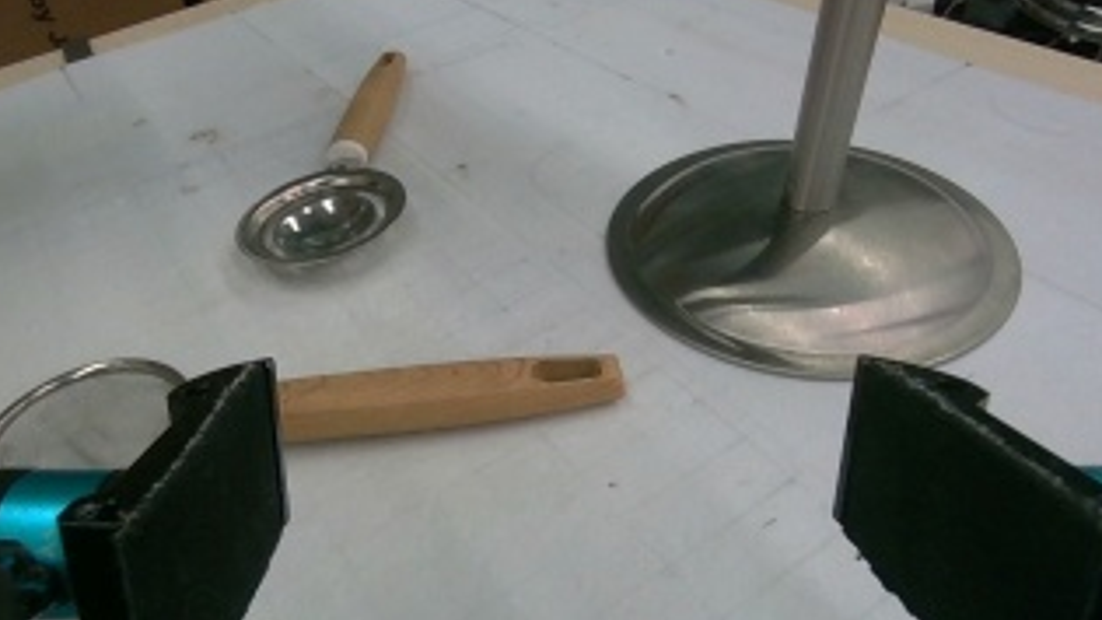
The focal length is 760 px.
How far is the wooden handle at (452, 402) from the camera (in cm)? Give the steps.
Real size ≈ 1.9 cm
Edges: (449, 366), (455, 425)
Size in the image = √((455 - 449)² + (425 - 366)²) = 59 px
Distance from the camera = focal length × real size / size in the image = 760 × 1.9 / 59 = 24.5 cm
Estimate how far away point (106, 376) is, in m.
0.270
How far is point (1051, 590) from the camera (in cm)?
6.7
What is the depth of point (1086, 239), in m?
0.273
